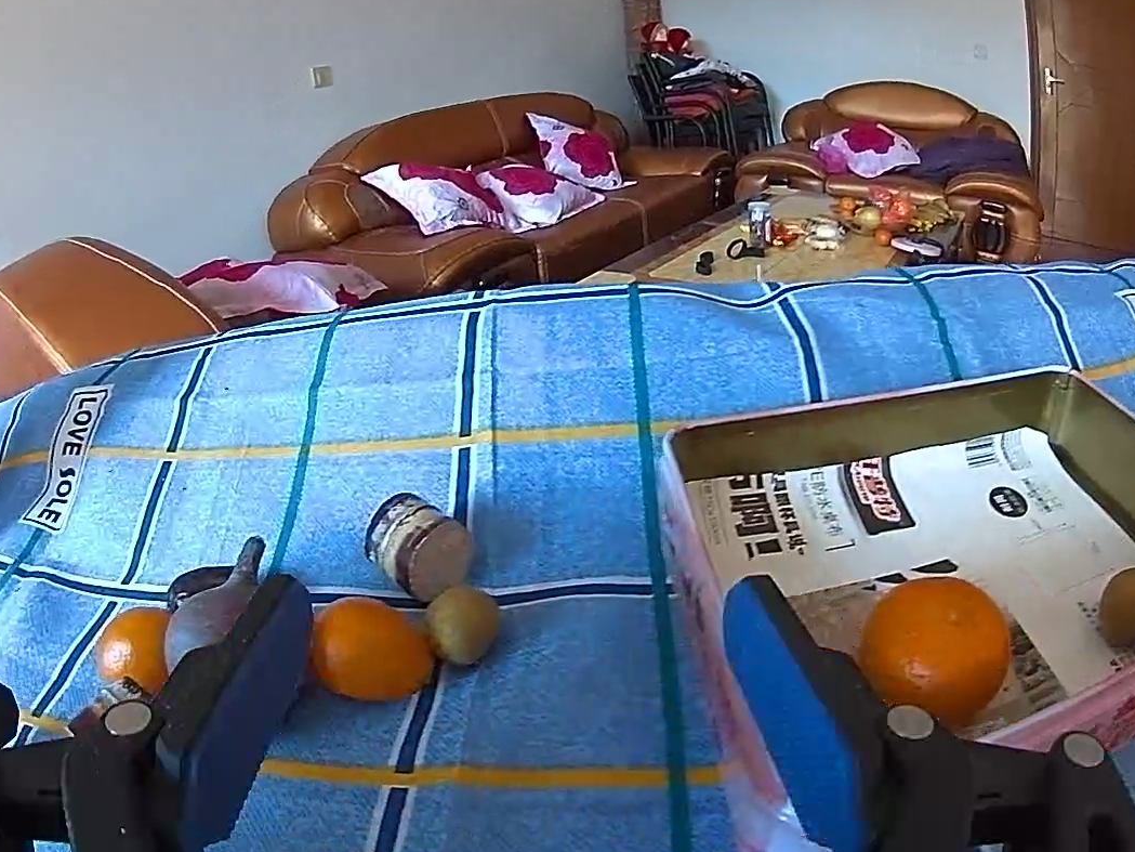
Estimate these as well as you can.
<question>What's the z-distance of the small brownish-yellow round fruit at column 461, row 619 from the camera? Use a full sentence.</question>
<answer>The small brownish-yellow round fruit at column 461, row 619 appears at a camera distance of 20.3 cm.</answer>
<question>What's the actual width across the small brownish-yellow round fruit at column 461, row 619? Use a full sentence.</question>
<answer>The span of the small brownish-yellow round fruit at column 461, row 619 from edge to edge is 2.3 cm.</answer>
